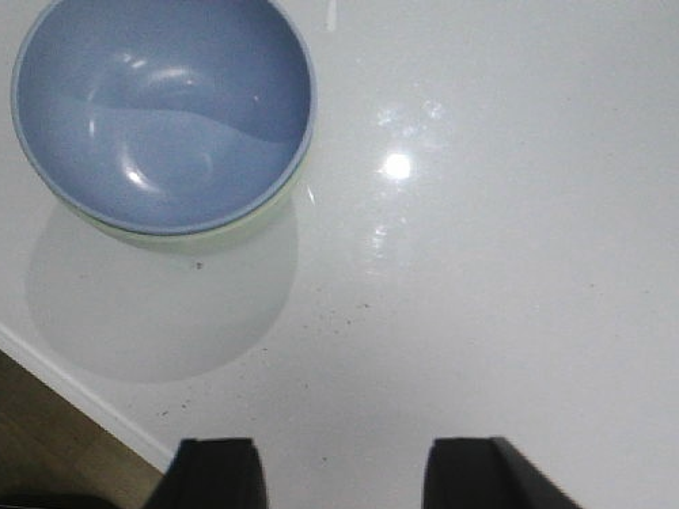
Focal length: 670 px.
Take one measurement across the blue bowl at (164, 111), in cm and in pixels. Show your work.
Physical span ≈ 13.3 cm
Opposite edges: (14, 118), (313, 118)
Span in pixels = 313 - 14 = 299 px
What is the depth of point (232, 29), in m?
0.340
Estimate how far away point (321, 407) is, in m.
0.332
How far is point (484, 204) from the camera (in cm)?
37.6
